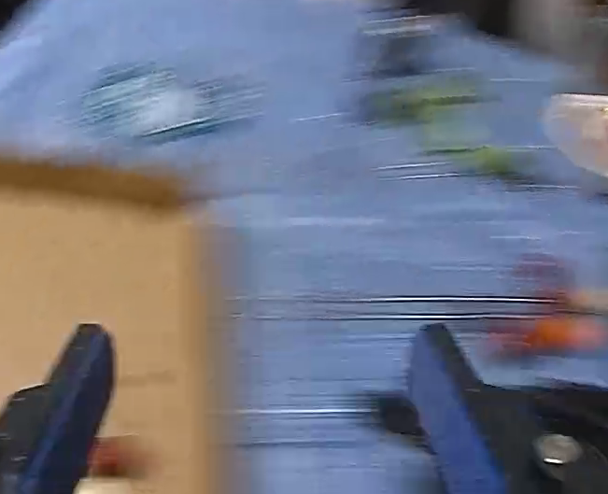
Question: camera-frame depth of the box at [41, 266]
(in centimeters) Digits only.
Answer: 33.1

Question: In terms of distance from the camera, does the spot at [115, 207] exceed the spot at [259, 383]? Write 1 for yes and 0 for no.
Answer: 1

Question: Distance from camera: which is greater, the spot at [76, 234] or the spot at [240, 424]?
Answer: spot at [76, 234]

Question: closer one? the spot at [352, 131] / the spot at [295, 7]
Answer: spot at [352, 131]

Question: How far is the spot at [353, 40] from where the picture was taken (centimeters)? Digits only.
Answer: 69.5

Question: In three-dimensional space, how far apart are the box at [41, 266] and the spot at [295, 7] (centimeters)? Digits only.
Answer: 54.6

